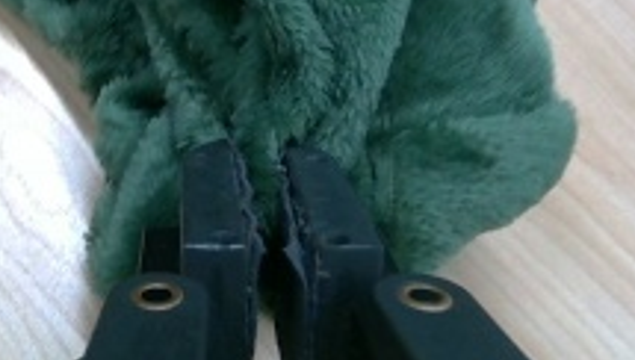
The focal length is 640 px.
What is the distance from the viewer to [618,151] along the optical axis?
20.3 cm

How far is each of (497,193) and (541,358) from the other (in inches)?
2.66

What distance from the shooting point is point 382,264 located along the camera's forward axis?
80 millimetres

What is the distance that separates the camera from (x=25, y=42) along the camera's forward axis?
15.1 cm

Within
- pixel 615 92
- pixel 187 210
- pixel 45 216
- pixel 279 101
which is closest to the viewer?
pixel 187 210

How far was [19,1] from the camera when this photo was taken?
0.492ft

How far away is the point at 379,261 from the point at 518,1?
66 mm

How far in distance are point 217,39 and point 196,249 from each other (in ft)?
0.183

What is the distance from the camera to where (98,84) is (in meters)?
0.141

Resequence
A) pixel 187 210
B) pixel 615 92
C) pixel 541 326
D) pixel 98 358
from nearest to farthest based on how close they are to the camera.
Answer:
pixel 98 358, pixel 187 210, pixel 541 326, pixel 615 92

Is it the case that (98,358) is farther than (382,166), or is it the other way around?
(382,166)

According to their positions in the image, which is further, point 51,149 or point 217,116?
point 51,149

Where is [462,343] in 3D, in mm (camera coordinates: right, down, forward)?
(14, 16, 67)

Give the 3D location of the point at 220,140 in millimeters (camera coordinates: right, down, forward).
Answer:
(-17, -7, 112)

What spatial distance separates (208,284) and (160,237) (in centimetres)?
1.4

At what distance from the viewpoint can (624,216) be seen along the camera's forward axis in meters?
0.193

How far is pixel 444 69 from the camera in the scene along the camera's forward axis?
12.2cm

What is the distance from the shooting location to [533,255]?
17.6 centimetres

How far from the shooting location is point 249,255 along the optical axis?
0.268 feet

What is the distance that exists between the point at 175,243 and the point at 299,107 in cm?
3.4

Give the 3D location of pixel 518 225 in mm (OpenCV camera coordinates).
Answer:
(51, 12, 179)

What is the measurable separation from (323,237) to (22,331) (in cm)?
7.7

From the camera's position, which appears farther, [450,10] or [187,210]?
[450,10]
